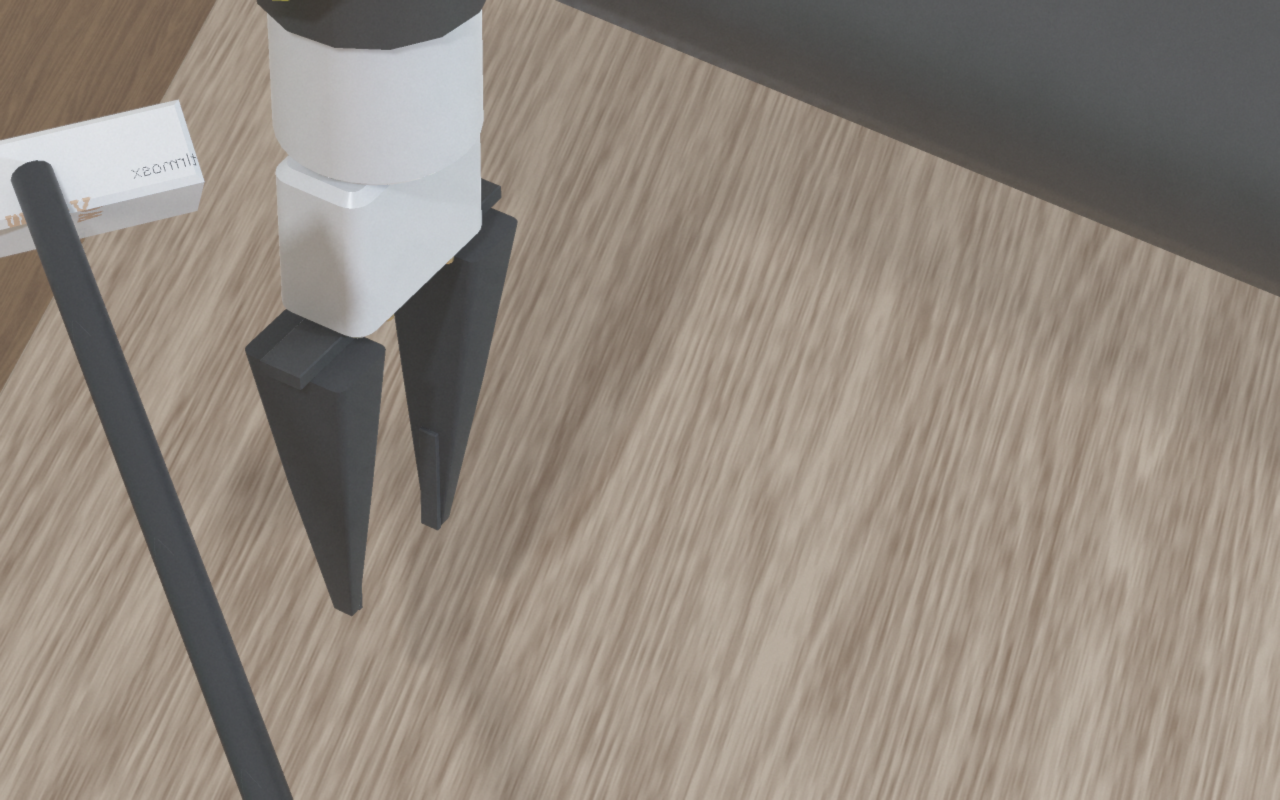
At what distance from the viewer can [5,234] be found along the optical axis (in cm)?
135.4

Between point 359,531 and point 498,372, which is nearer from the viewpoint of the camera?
point 359,531

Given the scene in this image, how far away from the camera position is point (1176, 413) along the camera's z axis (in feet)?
6.276

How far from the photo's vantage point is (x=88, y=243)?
202.0 centimetres

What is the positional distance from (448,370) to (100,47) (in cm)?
181.1

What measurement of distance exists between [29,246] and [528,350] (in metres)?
0.601

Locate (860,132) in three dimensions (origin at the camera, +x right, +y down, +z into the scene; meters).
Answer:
(0.091, -0.110, 2.066)

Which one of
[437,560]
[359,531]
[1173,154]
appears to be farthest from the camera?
[437,560]

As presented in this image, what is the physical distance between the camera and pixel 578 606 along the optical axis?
6.015ft

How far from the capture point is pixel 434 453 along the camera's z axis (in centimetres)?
169.2

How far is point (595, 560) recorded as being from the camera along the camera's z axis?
1.854 m

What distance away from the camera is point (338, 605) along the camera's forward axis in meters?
1.681

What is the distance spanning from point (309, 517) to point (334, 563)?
2.2 centimetres

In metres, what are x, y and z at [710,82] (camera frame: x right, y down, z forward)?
(0.029, -0.133, 2.098)

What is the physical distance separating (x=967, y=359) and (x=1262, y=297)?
0.123 metres

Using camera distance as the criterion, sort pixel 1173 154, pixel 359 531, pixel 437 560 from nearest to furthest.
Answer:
pixel 1173 154 → pixel 359 531 → pixel 437 560

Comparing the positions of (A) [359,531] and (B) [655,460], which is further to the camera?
(B) [655,460]

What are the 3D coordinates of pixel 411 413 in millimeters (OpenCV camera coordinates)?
(-77, 5, 1690)

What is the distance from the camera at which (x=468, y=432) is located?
5.559 feet

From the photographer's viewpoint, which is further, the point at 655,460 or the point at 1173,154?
the point at 655,460

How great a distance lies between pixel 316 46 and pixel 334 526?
192 millimetres

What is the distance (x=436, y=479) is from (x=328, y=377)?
4.81 inches

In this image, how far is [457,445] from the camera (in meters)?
1.691
